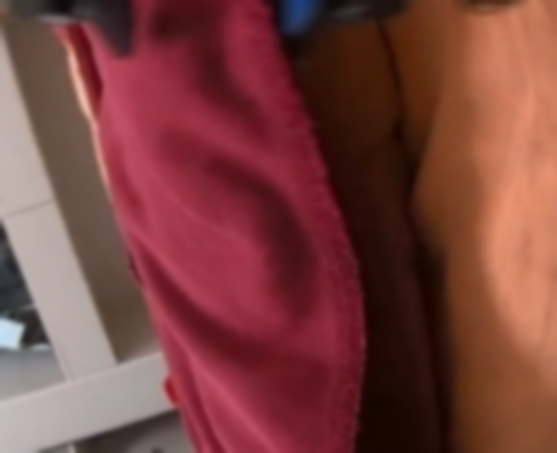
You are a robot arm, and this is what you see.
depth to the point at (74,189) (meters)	2.5
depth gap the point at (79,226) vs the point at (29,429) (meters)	0.4
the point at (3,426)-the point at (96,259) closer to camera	point at (3,426)
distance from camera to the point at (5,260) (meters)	2.7
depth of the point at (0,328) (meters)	2.3
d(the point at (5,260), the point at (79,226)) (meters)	0.5
